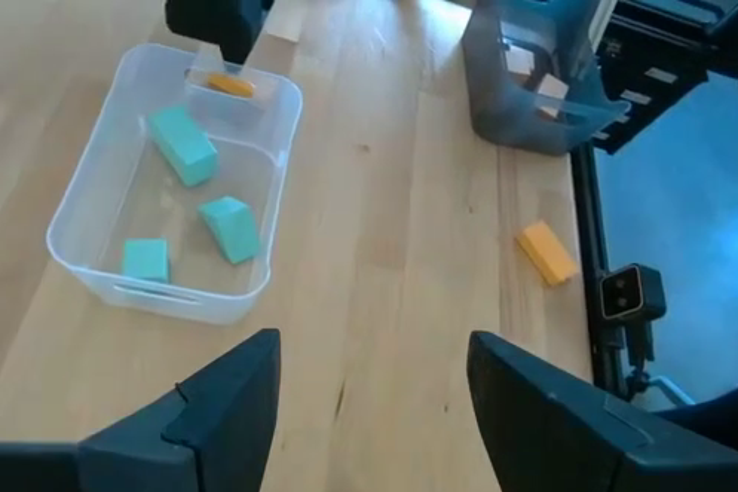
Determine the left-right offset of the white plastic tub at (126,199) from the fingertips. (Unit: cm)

Left: 18.4 centimetres.

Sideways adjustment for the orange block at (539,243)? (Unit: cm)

Right: 19.6 centimetres.

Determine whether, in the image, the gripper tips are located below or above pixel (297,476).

Above.

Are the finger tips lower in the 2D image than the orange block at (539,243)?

Yes.

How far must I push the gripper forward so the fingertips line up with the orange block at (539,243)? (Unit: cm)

About 36.2 centimetres.

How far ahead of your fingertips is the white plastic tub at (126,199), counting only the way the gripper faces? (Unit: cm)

About 30.4 centimetres.

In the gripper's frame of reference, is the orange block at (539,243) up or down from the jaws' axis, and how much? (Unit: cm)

Down: 7.9 centimetres.

